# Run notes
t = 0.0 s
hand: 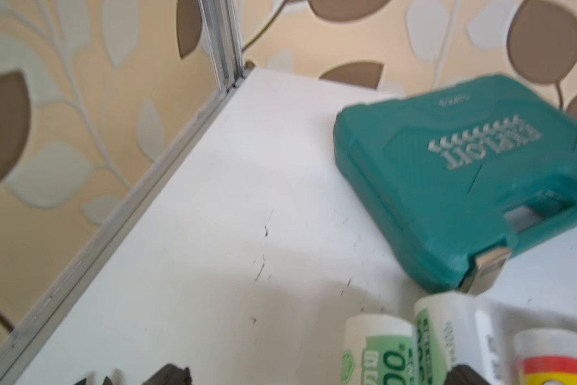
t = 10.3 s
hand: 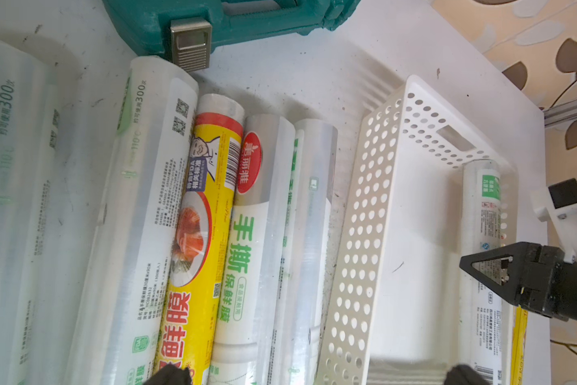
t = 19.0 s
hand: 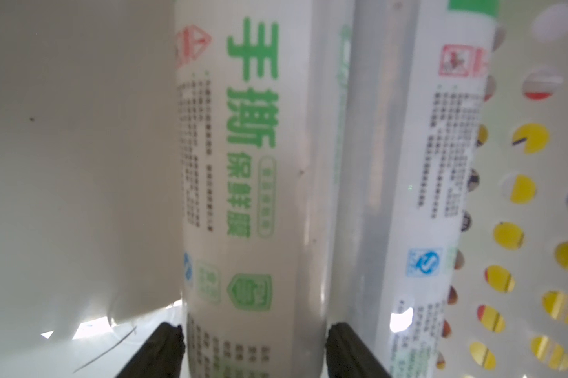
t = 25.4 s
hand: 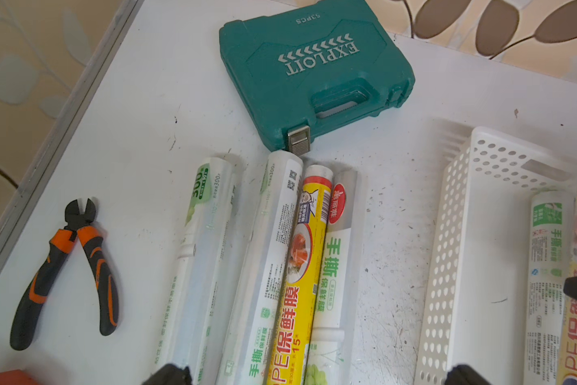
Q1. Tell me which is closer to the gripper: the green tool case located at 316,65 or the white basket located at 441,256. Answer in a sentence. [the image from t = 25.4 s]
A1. The white basket — that one's closer.

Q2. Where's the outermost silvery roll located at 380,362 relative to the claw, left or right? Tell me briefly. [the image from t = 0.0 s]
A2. My answer: right.

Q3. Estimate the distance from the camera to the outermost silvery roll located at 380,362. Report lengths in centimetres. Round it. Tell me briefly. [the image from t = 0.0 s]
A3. About 16cm from the camera.

